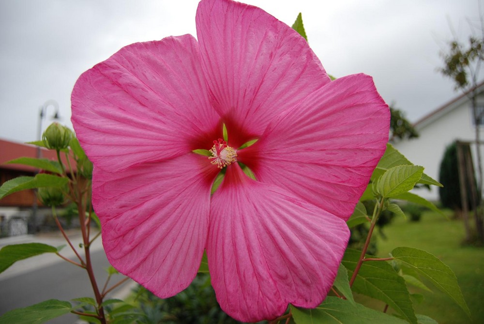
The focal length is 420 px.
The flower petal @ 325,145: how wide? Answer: 0.092 m.
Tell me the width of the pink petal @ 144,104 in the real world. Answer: 0.093 m.
